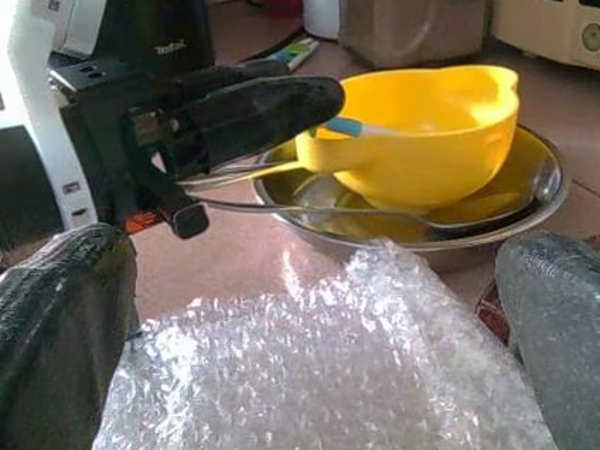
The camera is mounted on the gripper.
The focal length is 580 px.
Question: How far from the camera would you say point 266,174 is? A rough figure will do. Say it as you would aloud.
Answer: Three hundred nine millimetres.

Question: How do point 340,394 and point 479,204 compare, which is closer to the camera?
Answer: Point 340,394.

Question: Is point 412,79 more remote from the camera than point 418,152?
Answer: Yes.

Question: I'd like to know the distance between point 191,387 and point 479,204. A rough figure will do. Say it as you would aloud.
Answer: One hundred seventy-six millimetres.

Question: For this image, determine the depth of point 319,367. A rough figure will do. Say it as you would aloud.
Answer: One hundred ninety-nine millimetres.

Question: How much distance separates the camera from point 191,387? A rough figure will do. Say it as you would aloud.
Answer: One hundred ninety-nine millimetres.

